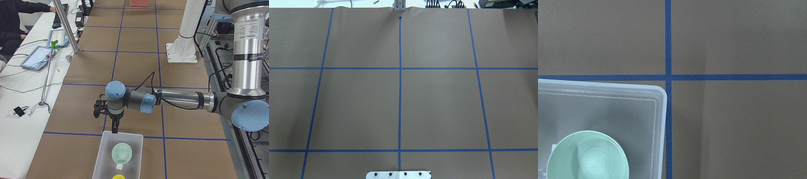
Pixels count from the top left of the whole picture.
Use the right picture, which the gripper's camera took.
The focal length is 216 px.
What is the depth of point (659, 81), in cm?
36.2
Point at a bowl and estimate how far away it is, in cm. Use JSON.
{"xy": [587, 165], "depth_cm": 35.4}
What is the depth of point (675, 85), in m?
0.360
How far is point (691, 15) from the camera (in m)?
0.367
